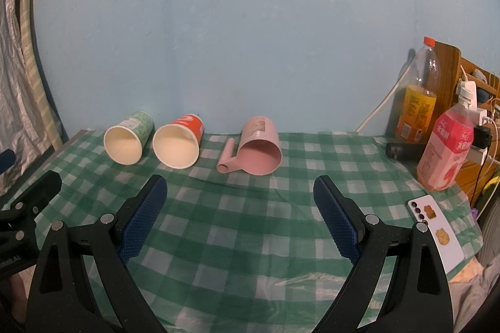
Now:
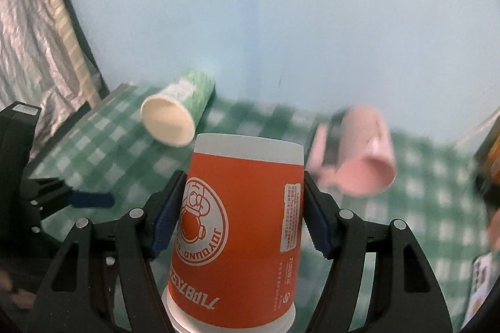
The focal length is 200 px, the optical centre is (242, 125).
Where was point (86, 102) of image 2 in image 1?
[51, 145]
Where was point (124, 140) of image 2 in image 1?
[90, 166]
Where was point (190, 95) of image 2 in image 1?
[137, 126]
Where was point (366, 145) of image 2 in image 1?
[251, 135]
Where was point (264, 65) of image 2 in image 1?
[185, 103]
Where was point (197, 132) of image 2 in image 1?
[143, 155]
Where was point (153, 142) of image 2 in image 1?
[112, 164]
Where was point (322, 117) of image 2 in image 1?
[232, 135]
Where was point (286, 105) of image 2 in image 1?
[205, 130]
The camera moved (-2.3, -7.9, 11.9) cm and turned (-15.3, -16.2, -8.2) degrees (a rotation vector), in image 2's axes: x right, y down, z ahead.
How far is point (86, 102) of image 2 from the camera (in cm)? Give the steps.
Match in image 1: (51, 145)
Lens distortion: too large to triangulate
Depth ≈ 47.6 cm
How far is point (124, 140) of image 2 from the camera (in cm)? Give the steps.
Match in image 1: (90, 166)
Lens distortion: too large to triangulate
Depth ≈ 30.2 cm
